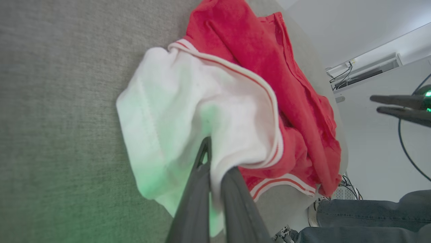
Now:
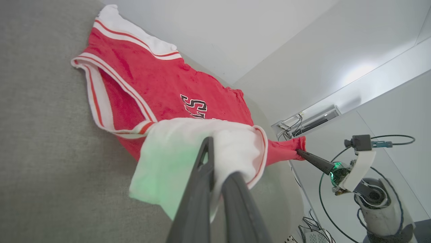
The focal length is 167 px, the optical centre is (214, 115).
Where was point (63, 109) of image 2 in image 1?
[135, 16]
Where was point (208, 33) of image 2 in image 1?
out of view
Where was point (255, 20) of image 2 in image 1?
out of view
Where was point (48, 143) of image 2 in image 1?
[125, 53]
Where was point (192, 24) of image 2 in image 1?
out of view
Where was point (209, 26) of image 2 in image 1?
out of view
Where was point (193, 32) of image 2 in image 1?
out of view
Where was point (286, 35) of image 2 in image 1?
out of view
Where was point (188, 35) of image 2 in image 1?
out of view
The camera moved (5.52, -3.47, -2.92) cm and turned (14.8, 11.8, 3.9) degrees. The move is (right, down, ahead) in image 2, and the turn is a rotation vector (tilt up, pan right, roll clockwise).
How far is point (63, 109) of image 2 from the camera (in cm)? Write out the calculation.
In image 1: (135, 16)
Lens distortion: too large to triangulate
Depth ~ 16.2 cm
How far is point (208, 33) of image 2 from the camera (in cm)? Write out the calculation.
In image 1: out of view, so can't triangulate
Depth ~ 60.0 cm
